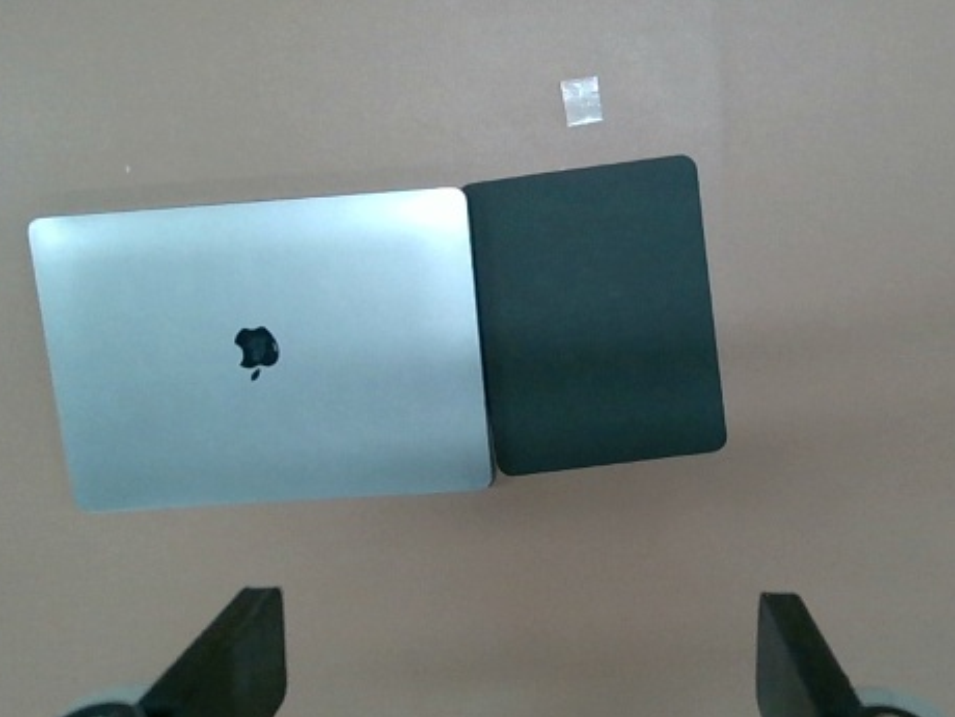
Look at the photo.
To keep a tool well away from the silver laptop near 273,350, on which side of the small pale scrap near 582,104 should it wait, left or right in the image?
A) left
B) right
B

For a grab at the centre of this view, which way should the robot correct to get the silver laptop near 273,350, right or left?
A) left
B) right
A

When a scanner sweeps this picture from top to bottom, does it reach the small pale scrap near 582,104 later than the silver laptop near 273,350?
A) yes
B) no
B

